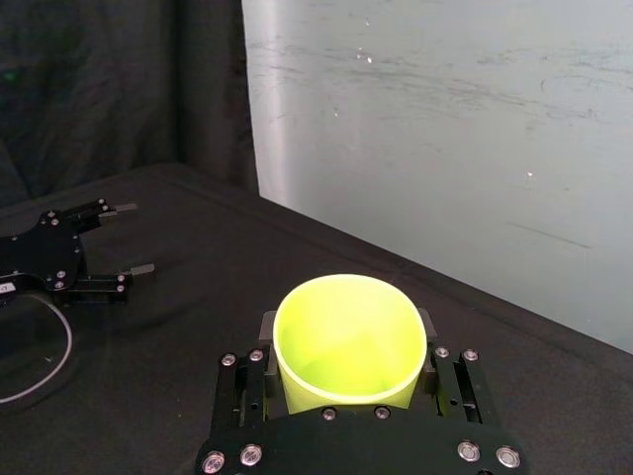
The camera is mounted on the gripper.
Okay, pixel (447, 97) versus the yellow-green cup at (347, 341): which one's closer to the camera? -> the yellow-green cup at (347, 341)
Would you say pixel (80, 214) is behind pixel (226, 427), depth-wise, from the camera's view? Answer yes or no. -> yes
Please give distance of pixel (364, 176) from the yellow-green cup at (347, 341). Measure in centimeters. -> 68.1cm
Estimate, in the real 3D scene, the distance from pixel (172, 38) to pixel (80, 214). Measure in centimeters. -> 51.4cm
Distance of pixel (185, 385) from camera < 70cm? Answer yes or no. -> yes
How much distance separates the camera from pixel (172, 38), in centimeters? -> 71.6cm
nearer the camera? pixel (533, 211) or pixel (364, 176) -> pixel (533, 211)
